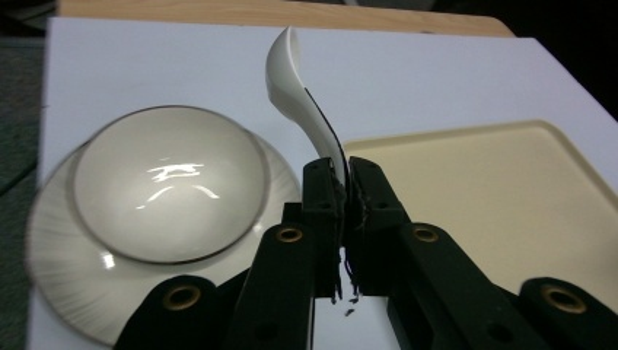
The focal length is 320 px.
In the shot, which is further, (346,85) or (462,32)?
(462,32)

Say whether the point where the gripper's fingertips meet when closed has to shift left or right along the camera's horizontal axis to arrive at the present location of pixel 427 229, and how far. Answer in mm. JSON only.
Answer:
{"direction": "right", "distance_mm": 18}

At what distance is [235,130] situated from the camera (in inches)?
8.90

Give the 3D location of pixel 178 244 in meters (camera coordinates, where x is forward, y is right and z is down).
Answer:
(0.228, -0.094, 0.050)

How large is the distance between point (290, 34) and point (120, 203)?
6.05 inches

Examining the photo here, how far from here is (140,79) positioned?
314mm

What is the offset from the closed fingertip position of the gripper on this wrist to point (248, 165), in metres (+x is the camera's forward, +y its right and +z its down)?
(0.108, -0.052, -0.014)

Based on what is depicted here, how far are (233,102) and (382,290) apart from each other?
0.937 feet

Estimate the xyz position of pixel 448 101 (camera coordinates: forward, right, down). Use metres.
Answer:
(0.436, 0.192, -0.102)

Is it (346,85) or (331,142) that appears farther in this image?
(346,85)

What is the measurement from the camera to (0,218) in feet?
2.546

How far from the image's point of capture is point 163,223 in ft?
0.752

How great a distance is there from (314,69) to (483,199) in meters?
0.250

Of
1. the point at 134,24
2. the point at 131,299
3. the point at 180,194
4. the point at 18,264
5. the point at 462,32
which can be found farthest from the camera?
the point at 18,264

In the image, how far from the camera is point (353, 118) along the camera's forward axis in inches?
14.41

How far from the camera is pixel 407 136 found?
35.9 centimetres

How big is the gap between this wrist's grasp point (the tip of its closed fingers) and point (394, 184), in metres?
0.229

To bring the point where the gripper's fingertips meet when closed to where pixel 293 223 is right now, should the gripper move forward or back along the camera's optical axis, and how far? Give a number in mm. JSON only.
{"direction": "back", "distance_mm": 36}

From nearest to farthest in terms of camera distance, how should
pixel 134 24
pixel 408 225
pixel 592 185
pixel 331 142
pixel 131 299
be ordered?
pixel 408 225, pixel 331 142, pixel 131 299, pixel 134 24, pixel 592 185

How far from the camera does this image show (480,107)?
0.451m

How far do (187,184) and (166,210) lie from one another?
0.024 m

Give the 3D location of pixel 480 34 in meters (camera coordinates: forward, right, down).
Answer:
(0.619, 0.337, -0.278)

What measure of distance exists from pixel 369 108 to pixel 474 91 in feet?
0.652

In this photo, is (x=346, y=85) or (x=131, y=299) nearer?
(x=131, y=299)

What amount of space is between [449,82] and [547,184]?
189mm

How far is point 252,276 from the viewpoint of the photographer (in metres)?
0.060

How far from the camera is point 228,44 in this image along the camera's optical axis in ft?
1.235
